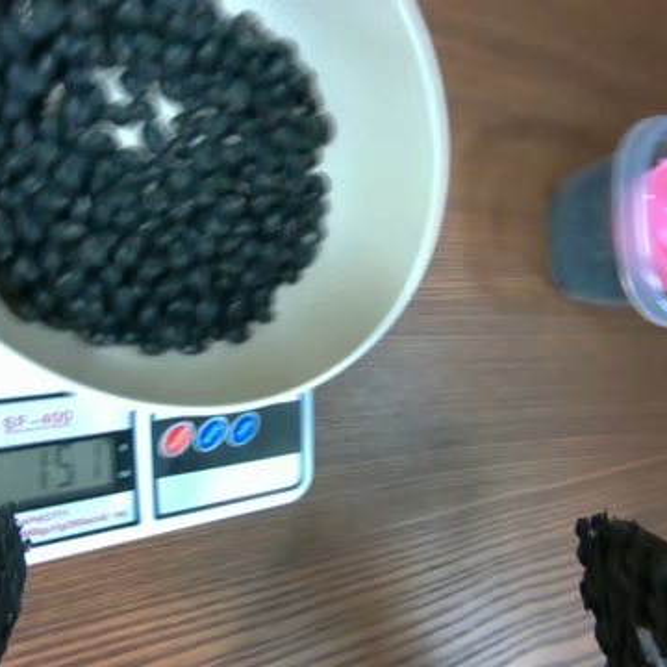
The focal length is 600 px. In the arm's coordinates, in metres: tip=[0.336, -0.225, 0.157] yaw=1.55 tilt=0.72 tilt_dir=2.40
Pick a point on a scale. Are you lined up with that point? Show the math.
Scale: at (119, 473)
Where the gripper would land if it went straight down: (112, 446)
Offset right in the image ≈ 0.003 m
Offset up in the image ≈ -0.010 m
Image right, in the arm's axes = (cos(yaw), sin(yaw)) = (cos(1.55), sin(1.55)) = (0.021, 1.000)
Image up, in the arm's axes = (-sin(yaw), cos(yaw)) = (-1.000, 0.021)
Move = offset right × image right + offset up × image up = 0.003 × (0.021, 1.000) + (-0.010) × (-1.000, 0.021) = (0.010, 0.003) m
New position = tip + move = (0.336, -0.225) + (0.010, 0.003) = (0.346, -0.222) m
Length of the move = √(0.010² + 0.003²) = 0.010 m
Lined up (within 0.02 m)? 0.010 < 0.02, so yes
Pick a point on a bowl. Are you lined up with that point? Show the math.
Bowl: at (365, 49)
Where the gripper would land if it went straight down: (112, 446)
Offset right in the image ≈ 0.066 m
Offset up in the image ≈ 0.140 m
Image right, in the arm's axes = (cos(yaw), sin(yaw)) = (cos(1.55), sin(1.55)) = (0.021, 1.000)
Image up, in the arm's axes = (-sin(yaw), cos(yaw)) = (-1.000, 0.021)
Move = offset right × image right + offset up × image up = 0.066 × (0.021, 1.000) + 0.140 × (-1.000, 0.021) = (-0.139, 0.069) m
New position = tip + move = (0.336, -0.225) + (-0.139, 0.069) = (0.197, -0.156) m
Length of the move = √((-0.139)² + 0.069²) = 0.155 m
Lined up (within 0.02 m)? 0.155 ≥ 0.02, so no
